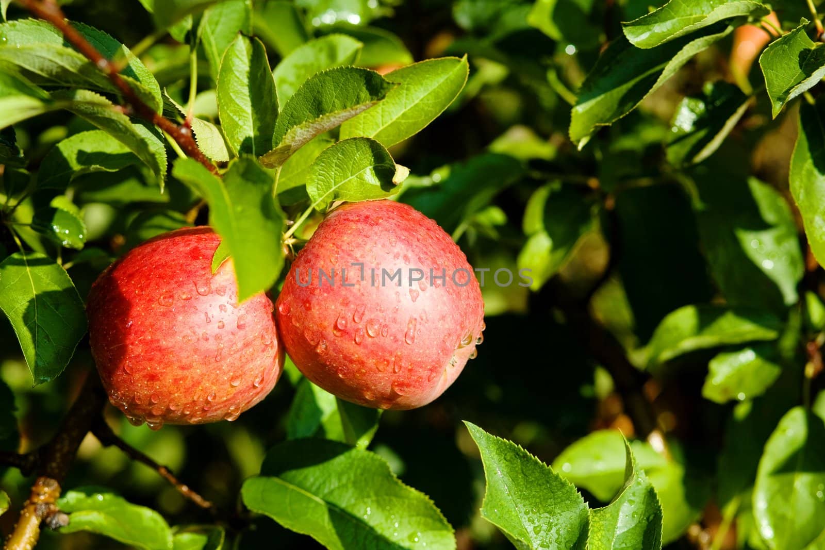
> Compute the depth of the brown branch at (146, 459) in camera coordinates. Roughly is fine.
approximately 41 cm
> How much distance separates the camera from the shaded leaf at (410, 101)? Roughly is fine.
approximately 38 cm
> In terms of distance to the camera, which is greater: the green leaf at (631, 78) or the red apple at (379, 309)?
the green leaf
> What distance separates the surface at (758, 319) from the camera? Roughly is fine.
approximately 46 cm
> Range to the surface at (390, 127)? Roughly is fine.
approximately 38 cm
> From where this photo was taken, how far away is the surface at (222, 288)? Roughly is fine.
approximately 35 cm
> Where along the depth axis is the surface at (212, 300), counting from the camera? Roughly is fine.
approximately 34 cm
